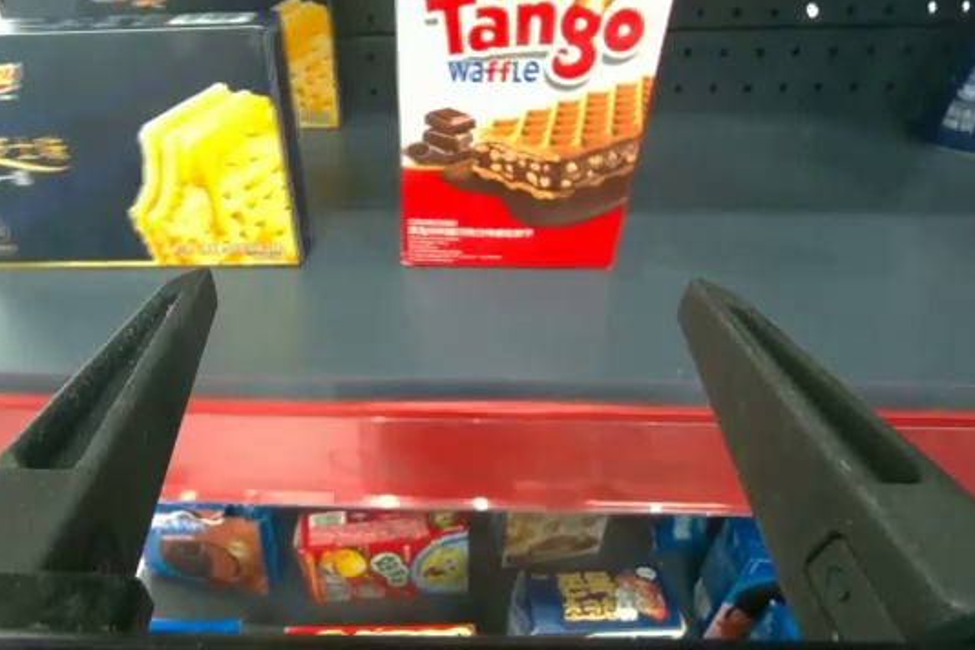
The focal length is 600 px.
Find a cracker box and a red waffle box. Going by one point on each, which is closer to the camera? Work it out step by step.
Cracker box: pixel (528, 66), depth ≈ 21.8 cm
Red waffle box: pixel (377, 555), depth ≈ 54.3 cm
Compare the depths: 21.8 < 54.3
Closer to the camera: cracker box
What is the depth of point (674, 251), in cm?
29.0
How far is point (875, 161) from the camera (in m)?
0.367
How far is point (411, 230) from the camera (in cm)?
26.7
